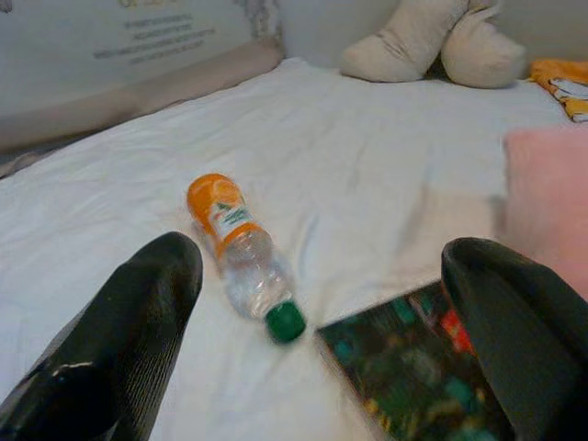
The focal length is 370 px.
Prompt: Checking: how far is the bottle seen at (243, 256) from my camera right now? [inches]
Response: About 13.4in

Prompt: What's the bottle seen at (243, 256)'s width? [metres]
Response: About 0.057m

